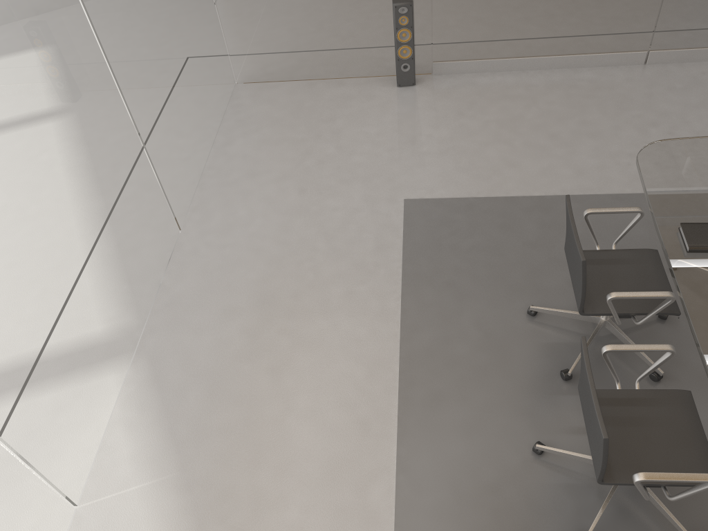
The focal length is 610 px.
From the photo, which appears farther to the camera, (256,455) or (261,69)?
(261,69)

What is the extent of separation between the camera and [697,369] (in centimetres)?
308

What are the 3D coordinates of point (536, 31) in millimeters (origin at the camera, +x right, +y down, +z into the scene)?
(1445, -1849, 4845)

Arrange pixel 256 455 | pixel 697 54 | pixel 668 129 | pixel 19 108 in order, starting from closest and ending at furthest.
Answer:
pixel 19 108 < pixel 256 455 < pixel 668 129 < pixel 697 54

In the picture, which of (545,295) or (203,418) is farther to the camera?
(545,295)

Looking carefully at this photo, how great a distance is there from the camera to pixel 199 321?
11.9 ft

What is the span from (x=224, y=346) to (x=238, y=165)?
166 centimetres

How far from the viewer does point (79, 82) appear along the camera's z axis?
9.78 feet

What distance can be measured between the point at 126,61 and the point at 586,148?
10.1 ft

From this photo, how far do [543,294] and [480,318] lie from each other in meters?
0.40

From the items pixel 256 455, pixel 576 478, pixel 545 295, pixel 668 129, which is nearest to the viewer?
pixel 576 478

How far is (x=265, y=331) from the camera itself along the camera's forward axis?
353cm

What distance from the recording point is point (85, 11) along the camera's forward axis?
304 centimetres

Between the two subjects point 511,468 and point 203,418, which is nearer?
point 511,468

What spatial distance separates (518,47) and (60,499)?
445cm

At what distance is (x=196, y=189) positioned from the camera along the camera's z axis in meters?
4.47

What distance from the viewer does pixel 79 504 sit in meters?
2.93

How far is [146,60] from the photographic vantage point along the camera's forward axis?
3.69 metres

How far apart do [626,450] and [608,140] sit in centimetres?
266

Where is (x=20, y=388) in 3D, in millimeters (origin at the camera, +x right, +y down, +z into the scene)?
(-1376, 509, 2529)

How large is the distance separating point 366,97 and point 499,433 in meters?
3.10

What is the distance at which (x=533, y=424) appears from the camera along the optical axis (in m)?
2.97

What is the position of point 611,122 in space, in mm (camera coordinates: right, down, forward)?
(1893, -1050, 4507)
